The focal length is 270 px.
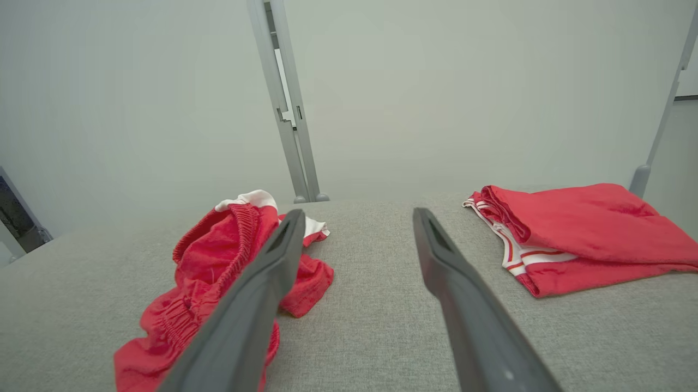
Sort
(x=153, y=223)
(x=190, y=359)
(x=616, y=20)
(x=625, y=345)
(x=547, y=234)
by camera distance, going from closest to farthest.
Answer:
1. (x=190, y=359)
2. (x=625, y=345)
3. (x=547, y=234)
4. (x=153, y=223)
5. (x=616, y=20)

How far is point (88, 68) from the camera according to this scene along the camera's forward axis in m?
0.69

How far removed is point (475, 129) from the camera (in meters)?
0.71

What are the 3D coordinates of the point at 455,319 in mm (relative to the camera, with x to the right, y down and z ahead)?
(28, 33, 70)

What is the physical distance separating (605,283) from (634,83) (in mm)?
718

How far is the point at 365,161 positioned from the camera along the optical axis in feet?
2.51

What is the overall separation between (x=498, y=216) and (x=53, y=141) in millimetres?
1188

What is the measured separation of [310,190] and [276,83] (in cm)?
31.1

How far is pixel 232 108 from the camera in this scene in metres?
0.72

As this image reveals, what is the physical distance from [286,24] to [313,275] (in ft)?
2.02

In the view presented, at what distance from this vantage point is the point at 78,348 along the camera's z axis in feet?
0.83

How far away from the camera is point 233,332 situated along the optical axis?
0.06 m

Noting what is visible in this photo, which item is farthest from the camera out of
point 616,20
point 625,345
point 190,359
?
point 616,20

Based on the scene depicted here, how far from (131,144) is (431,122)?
85.9 centimetres

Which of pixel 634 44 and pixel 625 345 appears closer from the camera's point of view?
pixel 625 345

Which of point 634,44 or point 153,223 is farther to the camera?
point 634,44

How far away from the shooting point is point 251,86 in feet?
2.28

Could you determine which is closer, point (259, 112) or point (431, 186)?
point (259, 112)

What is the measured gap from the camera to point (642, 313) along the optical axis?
0.704ft

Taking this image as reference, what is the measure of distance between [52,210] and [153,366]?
1141 mm

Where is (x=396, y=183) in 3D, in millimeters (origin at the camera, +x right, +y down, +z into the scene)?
(143, -31, 788)

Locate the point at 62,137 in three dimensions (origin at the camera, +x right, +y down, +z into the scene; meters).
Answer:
(-0.858, -0.172, 0.772)

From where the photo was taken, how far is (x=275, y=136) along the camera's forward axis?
2.451 ft
